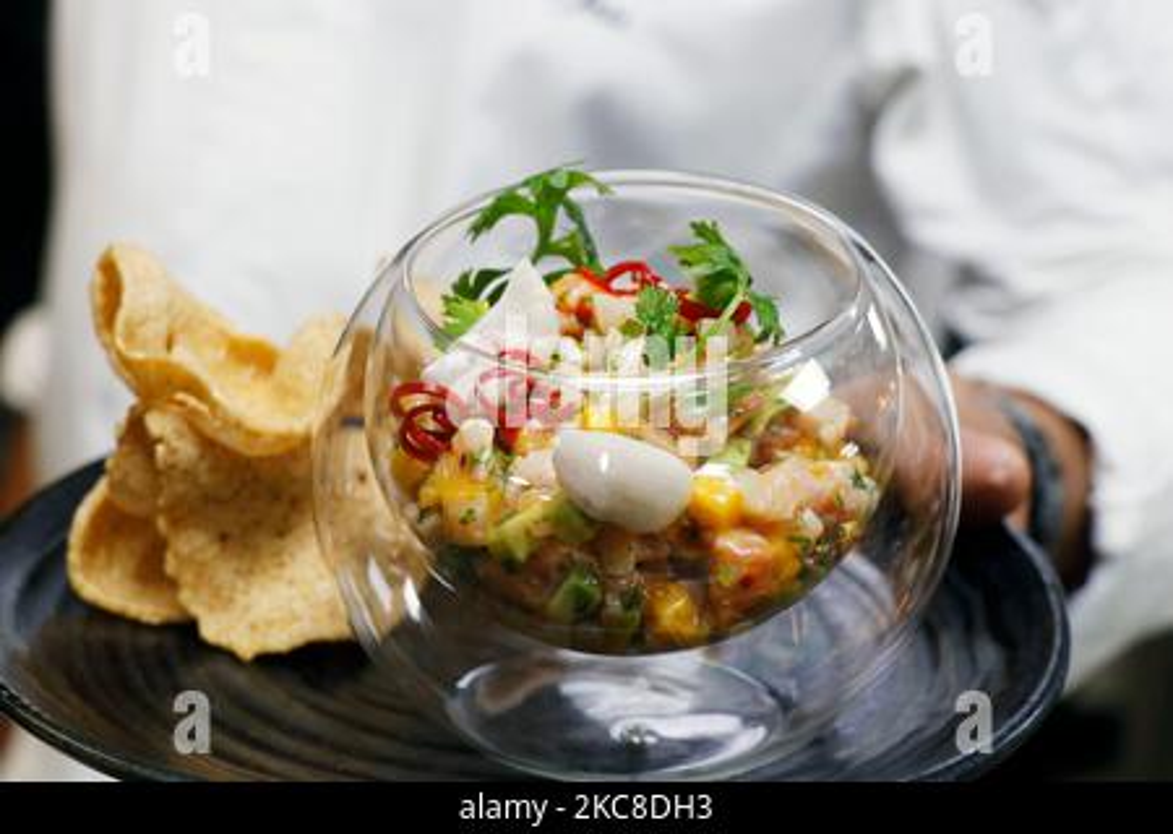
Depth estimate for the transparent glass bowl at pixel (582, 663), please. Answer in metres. Roughly 0.627 m.
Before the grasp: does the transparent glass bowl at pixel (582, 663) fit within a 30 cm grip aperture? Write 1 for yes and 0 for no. 1
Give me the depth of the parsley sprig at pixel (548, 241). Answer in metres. Close to 0.605 m.
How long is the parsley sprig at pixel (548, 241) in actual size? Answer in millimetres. My estimate is 45 mm.
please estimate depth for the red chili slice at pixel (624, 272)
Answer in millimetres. Looks like 590 mm.
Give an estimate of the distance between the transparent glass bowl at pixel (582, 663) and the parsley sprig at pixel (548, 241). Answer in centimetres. I get 9.8 cm.
